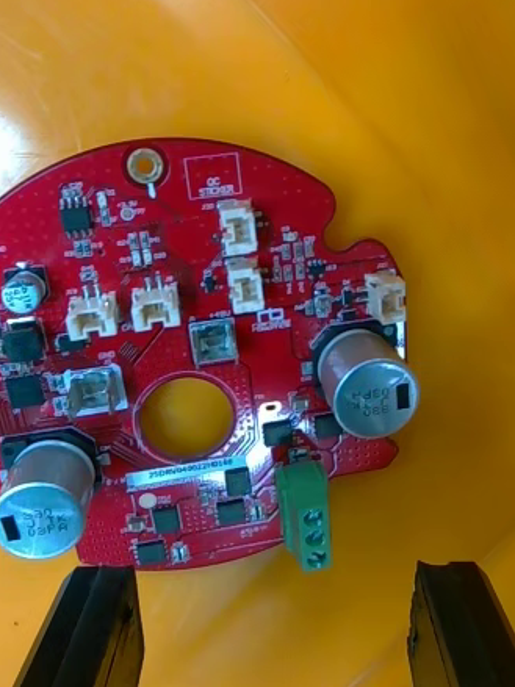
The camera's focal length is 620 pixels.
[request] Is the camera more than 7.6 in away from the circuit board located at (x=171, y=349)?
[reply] no
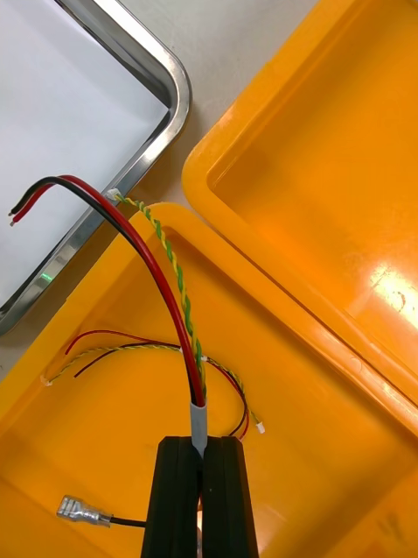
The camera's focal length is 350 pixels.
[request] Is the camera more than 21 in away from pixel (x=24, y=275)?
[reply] no
